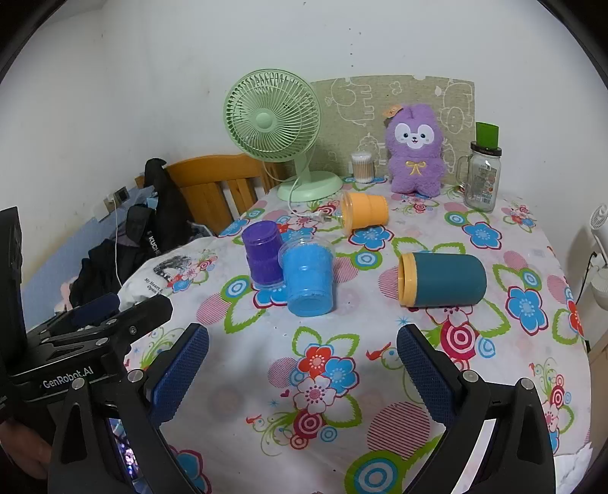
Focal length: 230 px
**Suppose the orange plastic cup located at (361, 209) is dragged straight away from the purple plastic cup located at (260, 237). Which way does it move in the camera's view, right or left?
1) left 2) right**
2

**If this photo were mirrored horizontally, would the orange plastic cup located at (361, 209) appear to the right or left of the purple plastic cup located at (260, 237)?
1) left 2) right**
1

